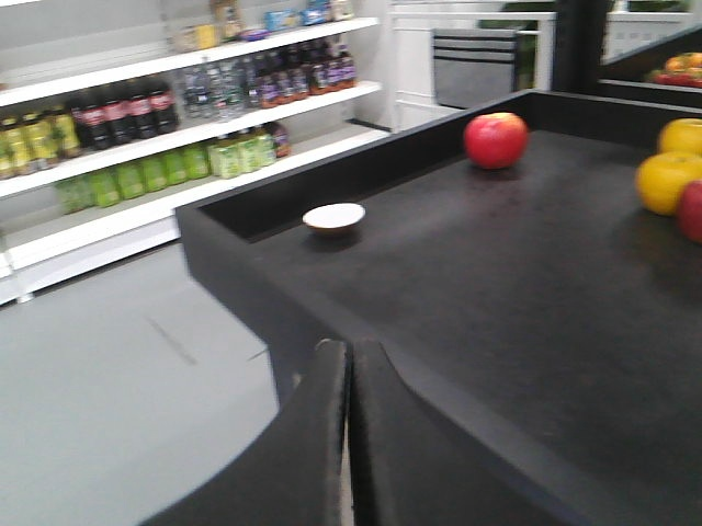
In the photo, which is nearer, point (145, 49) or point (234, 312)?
point (234, 312)

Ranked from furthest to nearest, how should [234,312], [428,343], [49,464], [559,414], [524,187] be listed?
[49,464] → [524,187] → [234,312] → [428,343] → [559,414]

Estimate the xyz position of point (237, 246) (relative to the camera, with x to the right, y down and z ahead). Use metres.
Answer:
(-0.121, 0.000, 0.591)

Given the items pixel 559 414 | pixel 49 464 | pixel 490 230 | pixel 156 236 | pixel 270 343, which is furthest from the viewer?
pixel 156 236

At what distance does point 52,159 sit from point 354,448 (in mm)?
2399

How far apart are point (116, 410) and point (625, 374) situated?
1.422 metres

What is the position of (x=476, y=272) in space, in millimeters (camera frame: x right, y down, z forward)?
(147, 30, 621)

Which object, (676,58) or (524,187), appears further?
(676,58)

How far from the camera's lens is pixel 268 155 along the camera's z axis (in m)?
2.662

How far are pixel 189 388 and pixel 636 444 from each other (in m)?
1.374

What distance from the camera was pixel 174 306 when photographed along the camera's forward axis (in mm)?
1965

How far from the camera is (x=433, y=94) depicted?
91.88 inches

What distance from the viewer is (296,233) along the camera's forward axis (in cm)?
75.5

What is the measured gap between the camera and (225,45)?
2.453m

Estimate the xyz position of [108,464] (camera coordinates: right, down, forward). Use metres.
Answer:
(-0.591, 0.538, 1.353)

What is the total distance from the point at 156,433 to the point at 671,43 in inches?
63.18

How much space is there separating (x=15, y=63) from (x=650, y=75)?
2.266 meters

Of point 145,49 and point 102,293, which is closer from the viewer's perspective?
point 102,293

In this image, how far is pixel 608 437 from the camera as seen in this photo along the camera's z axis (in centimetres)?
40.0

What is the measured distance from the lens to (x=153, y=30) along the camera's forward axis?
8.065 feet

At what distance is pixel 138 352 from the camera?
175.0cm

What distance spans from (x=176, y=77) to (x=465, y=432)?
2.540 metres

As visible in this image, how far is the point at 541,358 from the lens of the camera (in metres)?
0.483
